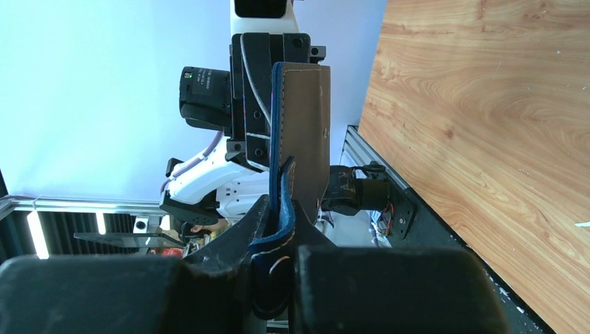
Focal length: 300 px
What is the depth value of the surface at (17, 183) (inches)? About 32.2 in from the camera.
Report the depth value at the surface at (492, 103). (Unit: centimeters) Roughly 36.2 cm.
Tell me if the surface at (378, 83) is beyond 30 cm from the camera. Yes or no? Yes
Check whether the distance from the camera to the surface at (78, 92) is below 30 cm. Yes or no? No
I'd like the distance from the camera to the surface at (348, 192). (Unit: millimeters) It's 542 mm away.
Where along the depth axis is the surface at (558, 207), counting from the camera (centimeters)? 27.9 cm or so.
